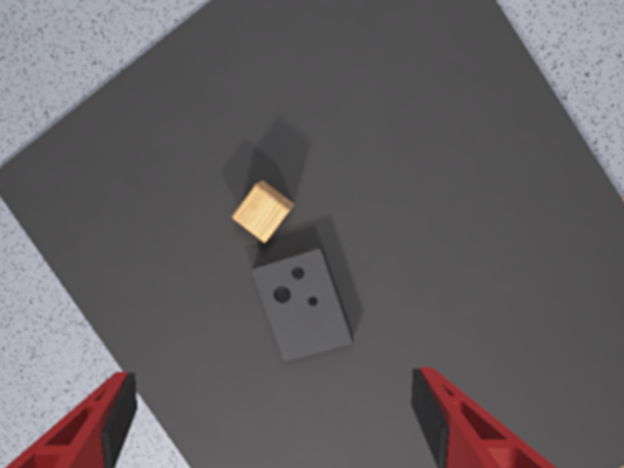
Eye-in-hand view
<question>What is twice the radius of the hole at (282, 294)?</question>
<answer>0.5 inches</answer>
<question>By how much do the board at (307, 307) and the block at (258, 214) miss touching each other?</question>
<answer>0.7 inches</answer>
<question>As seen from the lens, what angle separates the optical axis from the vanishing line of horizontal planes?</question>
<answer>78 deg</answer>
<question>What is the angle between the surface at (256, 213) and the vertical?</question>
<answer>90 deg</answer>
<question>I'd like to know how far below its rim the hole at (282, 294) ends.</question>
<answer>0.3 inches</answer>
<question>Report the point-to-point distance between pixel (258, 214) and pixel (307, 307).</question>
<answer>2.9 inches</answer>
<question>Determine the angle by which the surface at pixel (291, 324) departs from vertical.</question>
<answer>90 deg</answer>
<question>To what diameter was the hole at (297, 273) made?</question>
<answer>0.3 inches</answer>
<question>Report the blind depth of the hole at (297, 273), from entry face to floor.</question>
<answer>0.2 inches</answer>
